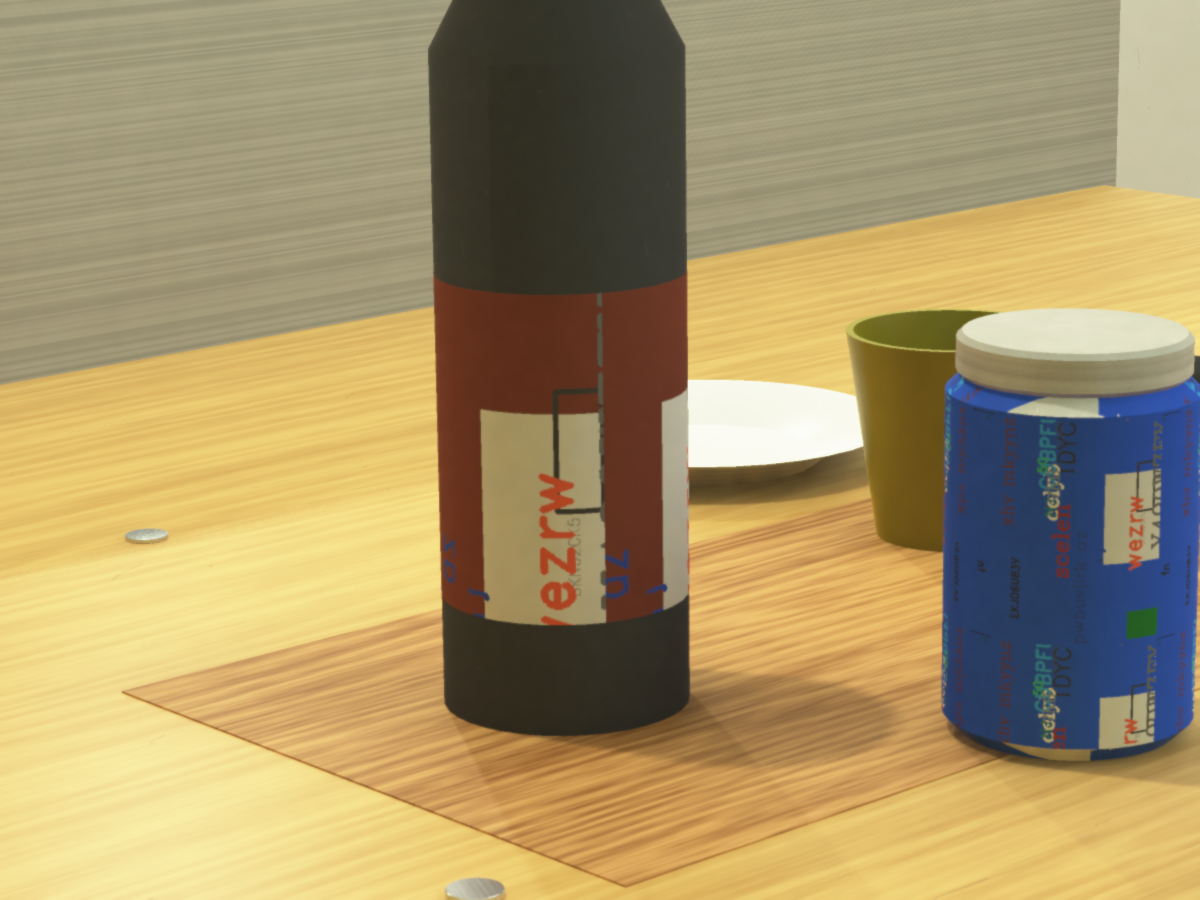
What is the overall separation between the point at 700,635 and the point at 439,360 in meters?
0.179

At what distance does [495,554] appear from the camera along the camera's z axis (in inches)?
44.90

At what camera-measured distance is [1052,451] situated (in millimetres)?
1087

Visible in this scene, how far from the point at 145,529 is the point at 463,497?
12.27 inches

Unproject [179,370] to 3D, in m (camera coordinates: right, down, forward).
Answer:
(-0.220, -0.042, 1.739)

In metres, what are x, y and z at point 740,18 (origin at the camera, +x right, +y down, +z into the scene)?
(0.085, -0.262, 2.022)

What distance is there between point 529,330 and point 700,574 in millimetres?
254

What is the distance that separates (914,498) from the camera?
1369mm

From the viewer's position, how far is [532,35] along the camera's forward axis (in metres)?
1.097

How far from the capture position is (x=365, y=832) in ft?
3.481

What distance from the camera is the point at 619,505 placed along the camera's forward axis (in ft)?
3.721

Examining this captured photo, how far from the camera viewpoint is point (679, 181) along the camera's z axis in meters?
1.133

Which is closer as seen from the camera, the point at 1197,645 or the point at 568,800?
the point at 568,800

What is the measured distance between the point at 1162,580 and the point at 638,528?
178 mm

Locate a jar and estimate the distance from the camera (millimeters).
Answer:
(1071, 533), 1092 millimeters

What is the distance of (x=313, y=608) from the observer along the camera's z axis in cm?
130.8

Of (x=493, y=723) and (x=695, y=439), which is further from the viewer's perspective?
(x=695, y=439)

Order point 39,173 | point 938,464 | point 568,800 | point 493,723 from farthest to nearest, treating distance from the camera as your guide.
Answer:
1. point 39,173
2. point 938,464
3. point 493,723
4. point 568,800
